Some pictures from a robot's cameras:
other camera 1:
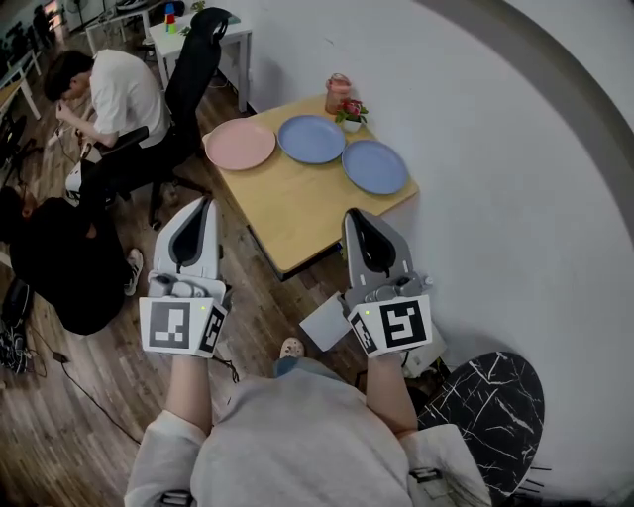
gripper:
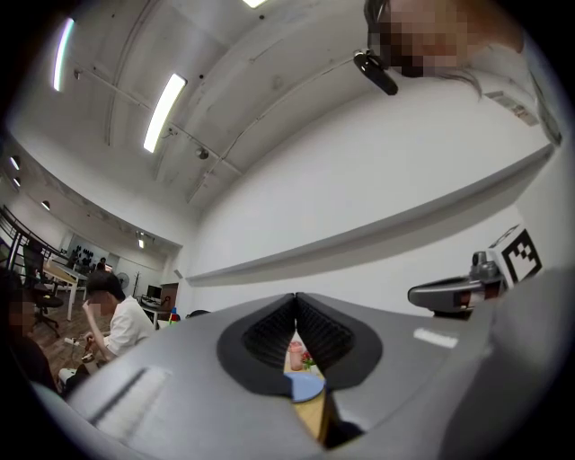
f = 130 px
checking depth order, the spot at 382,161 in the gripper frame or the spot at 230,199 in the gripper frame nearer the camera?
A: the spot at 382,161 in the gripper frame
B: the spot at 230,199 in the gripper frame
A
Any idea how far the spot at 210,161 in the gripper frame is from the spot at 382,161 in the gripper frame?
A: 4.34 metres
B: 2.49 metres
B
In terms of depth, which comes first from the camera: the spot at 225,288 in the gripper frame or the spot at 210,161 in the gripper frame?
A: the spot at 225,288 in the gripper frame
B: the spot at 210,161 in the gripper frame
A
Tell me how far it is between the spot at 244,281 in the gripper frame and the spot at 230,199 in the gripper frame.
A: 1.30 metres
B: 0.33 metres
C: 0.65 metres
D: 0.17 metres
A
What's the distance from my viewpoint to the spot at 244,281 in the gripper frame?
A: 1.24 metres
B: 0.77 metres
A
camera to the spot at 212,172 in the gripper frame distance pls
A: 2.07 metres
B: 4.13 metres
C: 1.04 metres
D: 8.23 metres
A
